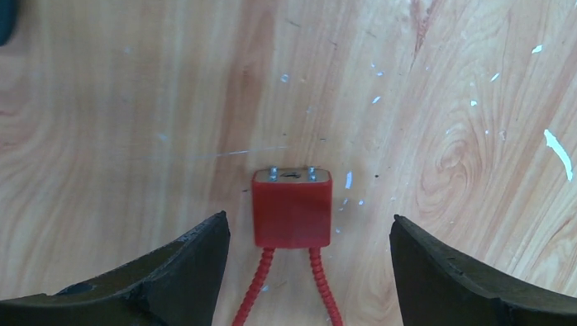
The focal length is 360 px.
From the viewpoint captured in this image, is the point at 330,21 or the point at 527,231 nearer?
the point at 330,21

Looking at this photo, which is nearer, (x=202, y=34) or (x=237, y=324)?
(x=202, y=34)

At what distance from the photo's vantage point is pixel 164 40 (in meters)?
0.142

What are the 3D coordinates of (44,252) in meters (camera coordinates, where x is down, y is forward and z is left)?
(0.041, 0.167, 0.111)

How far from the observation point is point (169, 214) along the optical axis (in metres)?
0.165

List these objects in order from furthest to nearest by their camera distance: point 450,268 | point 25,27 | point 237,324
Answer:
1. point 237,324
2. point 25,27
3. point 450,268

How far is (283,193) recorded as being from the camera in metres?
0.144

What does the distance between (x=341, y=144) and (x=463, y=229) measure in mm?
81

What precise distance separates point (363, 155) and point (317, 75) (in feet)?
0.135

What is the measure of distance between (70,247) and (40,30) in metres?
0.092

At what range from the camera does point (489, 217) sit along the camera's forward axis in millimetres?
176

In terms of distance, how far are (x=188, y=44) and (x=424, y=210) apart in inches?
5.12

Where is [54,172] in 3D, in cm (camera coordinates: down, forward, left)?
(0.4, 15.6, 9.8)

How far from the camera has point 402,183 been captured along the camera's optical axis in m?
0.167

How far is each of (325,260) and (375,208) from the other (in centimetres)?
3.7

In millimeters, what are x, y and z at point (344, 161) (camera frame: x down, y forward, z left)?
(-1, 162, -26)

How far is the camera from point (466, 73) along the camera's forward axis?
152mm

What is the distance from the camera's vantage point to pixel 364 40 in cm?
14.6

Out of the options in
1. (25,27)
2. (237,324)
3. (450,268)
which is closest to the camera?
(450,268)

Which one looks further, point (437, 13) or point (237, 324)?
point (237, 324)

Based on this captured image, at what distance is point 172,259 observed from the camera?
95mm

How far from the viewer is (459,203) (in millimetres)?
172

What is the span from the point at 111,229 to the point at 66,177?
0.029 meters
